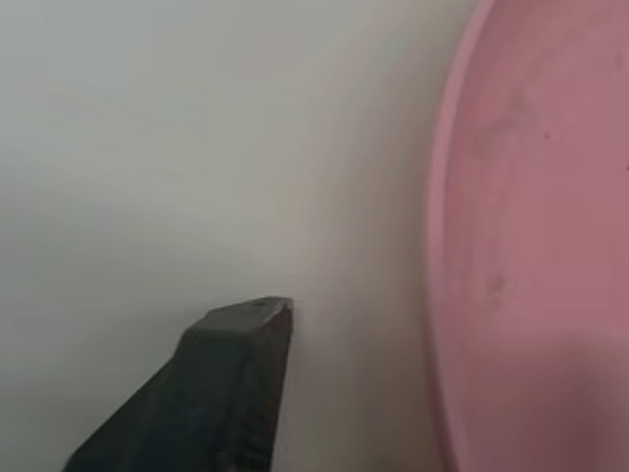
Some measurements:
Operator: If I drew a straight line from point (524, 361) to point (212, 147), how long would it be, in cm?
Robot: 5.5
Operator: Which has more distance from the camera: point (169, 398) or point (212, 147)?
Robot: point (212, 147)
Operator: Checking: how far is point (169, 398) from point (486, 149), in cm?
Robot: 6.8
